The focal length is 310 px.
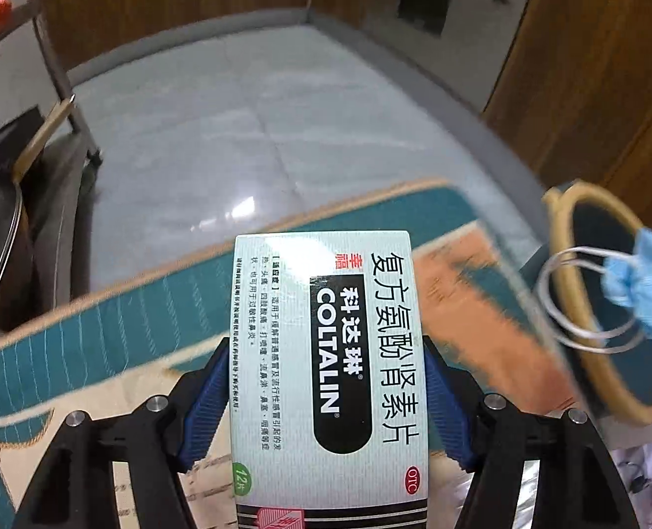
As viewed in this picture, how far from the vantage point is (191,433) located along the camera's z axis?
0.216ft

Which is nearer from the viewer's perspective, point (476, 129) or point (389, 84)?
point (476, 129)

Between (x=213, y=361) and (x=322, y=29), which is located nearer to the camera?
(x=213, y=361)

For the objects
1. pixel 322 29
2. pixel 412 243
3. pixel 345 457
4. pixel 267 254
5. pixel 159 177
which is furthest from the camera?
pixel 322 29

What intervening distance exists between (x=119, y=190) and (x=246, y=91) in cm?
44.2

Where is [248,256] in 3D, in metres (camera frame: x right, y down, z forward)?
(-0.030, -0.003, 0.115)

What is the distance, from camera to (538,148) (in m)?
0.453

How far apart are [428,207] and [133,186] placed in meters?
0.580

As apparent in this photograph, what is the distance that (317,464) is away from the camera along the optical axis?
86mm

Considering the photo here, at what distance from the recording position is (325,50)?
933mm

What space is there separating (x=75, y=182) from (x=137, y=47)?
97.3 centimetres

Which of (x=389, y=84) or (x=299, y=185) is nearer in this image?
(x=299, y=185)

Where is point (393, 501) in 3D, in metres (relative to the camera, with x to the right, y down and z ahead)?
(0.023, 0.081, 0.079)

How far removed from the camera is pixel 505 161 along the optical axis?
21.73 inches

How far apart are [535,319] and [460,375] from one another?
14.4cm

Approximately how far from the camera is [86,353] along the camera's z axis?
0.484 feet

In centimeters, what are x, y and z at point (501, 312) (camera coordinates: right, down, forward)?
(12.1, 3.3, 18.4)

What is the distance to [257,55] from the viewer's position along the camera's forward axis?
87.8 centimetres

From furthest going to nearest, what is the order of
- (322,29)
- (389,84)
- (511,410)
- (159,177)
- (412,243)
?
(322,29) > (389,84) > (159,177) > (412,243) > (511,410)

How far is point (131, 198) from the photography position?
51.2 centimetres

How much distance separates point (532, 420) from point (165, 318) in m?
0.190

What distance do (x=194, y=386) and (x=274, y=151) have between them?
1.918ft

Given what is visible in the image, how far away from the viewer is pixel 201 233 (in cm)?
48.2
